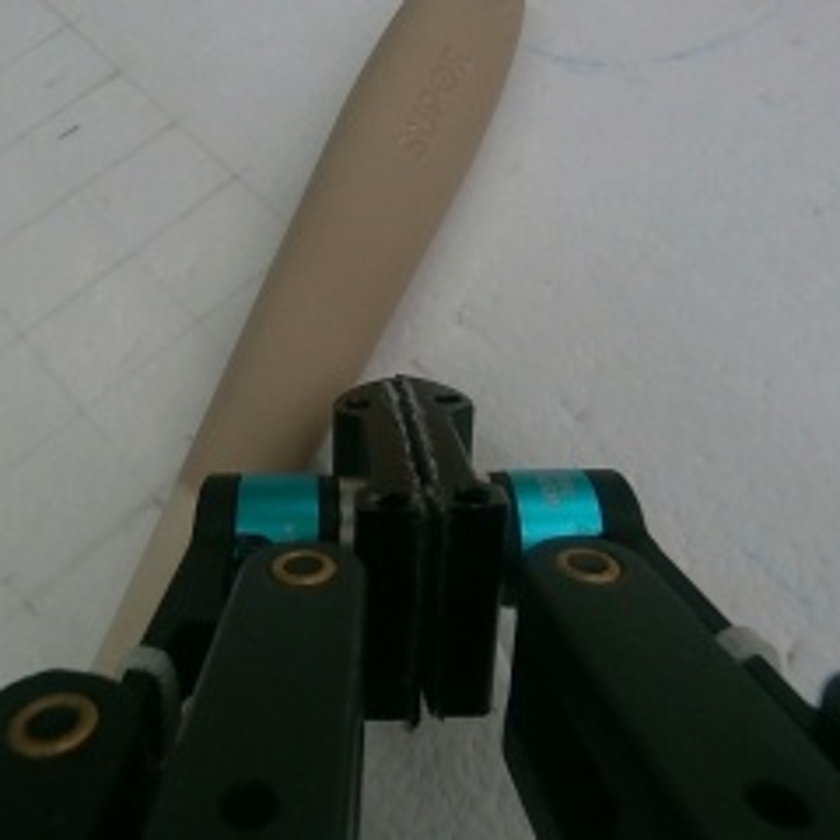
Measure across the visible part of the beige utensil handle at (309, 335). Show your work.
Real span ≈ 1.9 cm
Endpoints: (252, 307), (365, 363)
Span in the image = √((365 − 252)² + (363 − 307)²) = 126 px
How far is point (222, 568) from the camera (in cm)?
7.7
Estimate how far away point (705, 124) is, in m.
0.133
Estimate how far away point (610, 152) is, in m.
0.132
